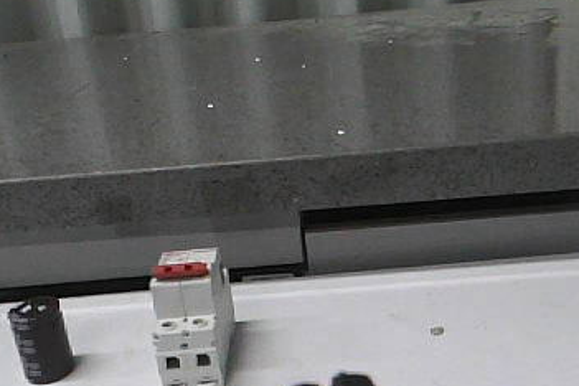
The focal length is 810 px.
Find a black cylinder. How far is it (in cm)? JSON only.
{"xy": [37, 320], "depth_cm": 48.4}
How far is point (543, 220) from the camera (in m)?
0.58
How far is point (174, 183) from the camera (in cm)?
55.7
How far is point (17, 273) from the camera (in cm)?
59.6
